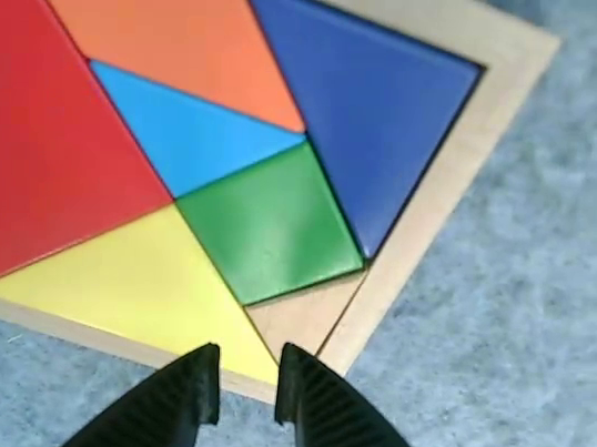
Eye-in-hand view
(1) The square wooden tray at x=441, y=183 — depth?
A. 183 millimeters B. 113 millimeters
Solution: B. 113 millimeters
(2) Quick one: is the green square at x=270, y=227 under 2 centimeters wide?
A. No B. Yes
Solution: A. No
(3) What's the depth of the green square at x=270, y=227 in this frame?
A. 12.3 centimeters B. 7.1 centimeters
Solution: A. 12.3 centimeters
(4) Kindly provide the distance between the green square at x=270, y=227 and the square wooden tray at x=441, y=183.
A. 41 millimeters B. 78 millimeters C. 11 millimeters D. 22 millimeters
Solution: A. 41 millimeters
